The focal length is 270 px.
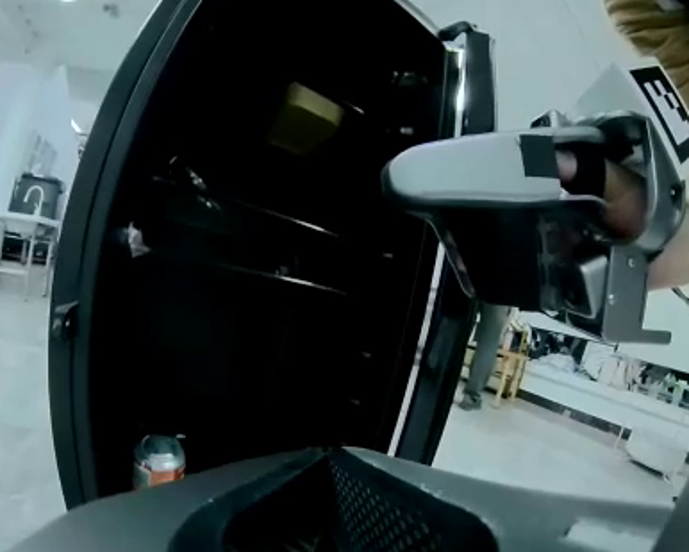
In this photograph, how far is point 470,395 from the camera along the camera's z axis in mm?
1837

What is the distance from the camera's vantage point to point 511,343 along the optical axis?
2289 mm

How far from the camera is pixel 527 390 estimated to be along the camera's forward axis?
224.1 cm

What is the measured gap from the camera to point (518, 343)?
89.74 inches

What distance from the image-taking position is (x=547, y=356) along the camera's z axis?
2293 millimetres
